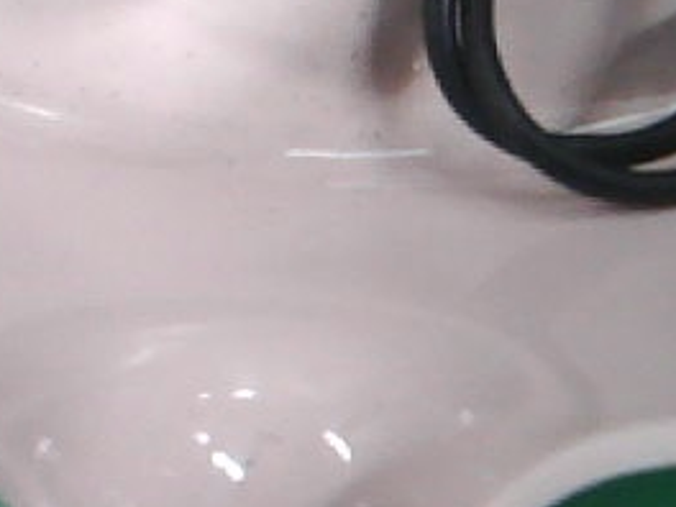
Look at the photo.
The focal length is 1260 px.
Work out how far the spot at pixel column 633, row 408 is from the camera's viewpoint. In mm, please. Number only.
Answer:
98
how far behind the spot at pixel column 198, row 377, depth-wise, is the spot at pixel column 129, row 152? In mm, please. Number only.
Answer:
32
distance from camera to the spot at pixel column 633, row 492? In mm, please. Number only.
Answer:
176
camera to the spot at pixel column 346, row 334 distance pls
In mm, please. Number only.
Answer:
119
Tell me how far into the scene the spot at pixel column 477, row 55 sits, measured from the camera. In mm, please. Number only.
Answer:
136
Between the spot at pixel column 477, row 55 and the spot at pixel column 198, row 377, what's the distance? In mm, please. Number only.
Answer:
48
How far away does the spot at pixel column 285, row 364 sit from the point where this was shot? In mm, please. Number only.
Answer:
115
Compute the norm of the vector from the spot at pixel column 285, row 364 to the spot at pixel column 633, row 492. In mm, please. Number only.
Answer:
80
